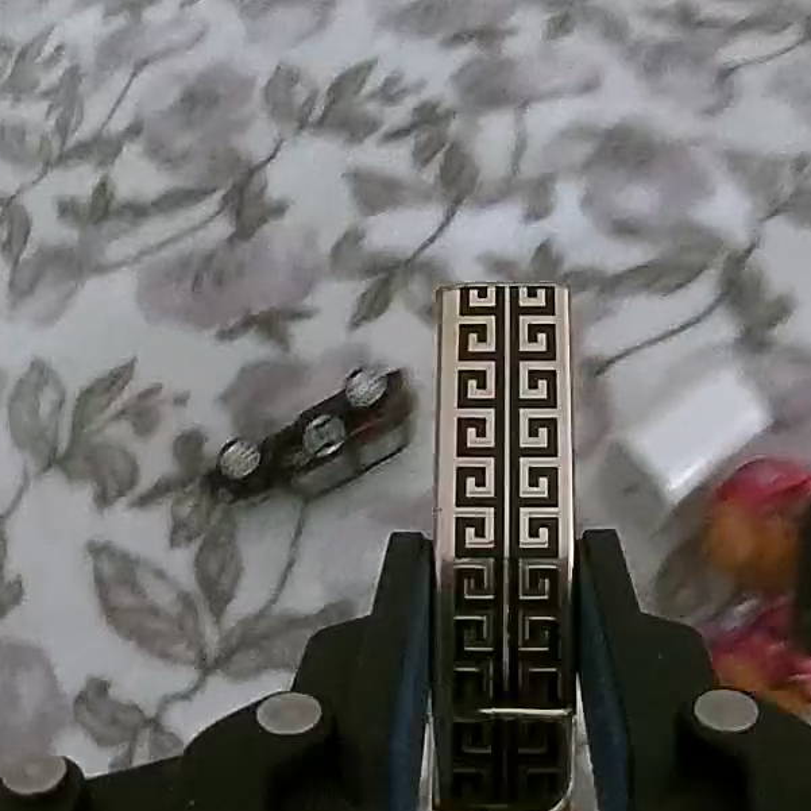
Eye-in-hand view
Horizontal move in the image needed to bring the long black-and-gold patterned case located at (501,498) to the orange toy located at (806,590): right.
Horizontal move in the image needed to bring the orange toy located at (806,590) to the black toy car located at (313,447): left.
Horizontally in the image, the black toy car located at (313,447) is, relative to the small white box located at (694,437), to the left.
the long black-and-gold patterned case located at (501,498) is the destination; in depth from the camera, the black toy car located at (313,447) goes closer
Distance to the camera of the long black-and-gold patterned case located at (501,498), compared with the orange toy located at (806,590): closer.
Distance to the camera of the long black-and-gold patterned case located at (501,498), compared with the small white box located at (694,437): closer.
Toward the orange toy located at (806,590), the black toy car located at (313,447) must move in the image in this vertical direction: down.
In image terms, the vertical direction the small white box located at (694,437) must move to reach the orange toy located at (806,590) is down.
